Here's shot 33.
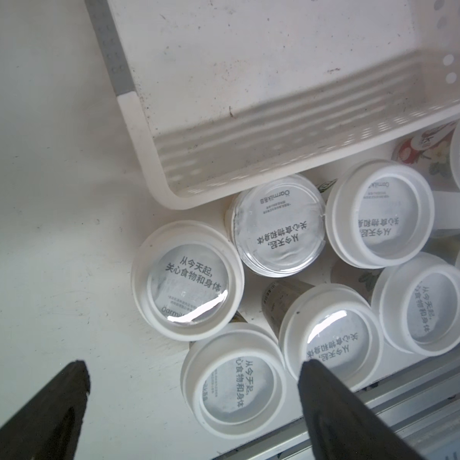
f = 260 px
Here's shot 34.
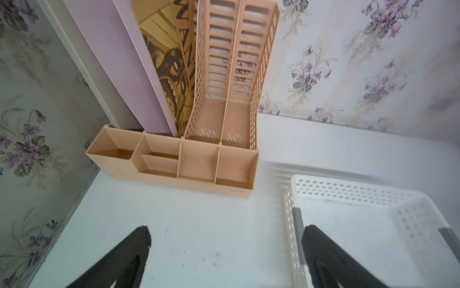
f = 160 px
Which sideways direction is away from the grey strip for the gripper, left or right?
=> Left.
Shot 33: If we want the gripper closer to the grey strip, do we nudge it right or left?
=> Left.
